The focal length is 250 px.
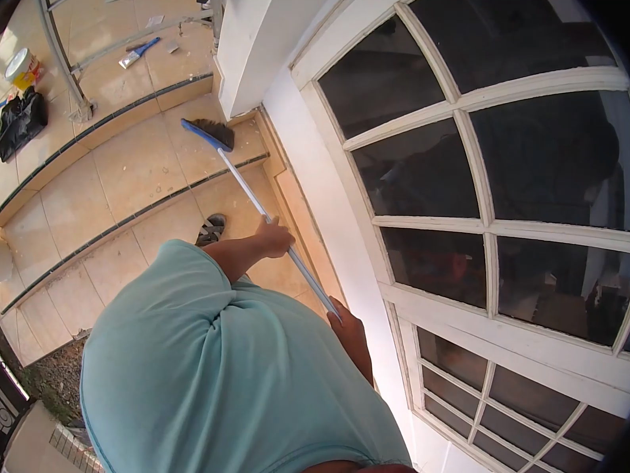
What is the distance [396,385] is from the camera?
3.335 ft

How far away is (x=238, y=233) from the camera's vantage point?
1.23m

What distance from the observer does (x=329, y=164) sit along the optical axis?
67.9cm

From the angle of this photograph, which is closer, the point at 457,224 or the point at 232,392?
the point at 232,392

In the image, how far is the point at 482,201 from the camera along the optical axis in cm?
33.8

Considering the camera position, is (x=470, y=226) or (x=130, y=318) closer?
(x=130, y=318)

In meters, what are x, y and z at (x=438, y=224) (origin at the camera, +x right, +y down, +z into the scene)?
(0.255, -0.027, 0.456)

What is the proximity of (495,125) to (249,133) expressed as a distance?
98.8 centimetres

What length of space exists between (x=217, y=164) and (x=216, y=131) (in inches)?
5.96

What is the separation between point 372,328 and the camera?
3.261 feet

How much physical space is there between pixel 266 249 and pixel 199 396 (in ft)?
1.39

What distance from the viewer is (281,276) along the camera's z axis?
142.1cm

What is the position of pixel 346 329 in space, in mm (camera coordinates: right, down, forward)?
(69, 193, 484)

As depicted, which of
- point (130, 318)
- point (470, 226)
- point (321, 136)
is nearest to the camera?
point (130, 318)

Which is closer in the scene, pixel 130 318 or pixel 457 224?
pixel 130 318

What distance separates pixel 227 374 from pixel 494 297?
49.1cm

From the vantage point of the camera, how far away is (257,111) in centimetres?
97.3

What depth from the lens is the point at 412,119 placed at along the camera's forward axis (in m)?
0.39

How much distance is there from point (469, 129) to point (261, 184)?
1.11m

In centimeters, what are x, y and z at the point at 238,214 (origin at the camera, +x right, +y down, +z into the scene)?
(-40.3, -11.7, 125.0)

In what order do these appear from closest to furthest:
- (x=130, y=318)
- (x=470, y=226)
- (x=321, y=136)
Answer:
(x=130, y=318)
(x=470, y=226)
(x=321, y=136)

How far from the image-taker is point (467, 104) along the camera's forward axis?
27.7cm

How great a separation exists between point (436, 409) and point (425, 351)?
4.824 feet
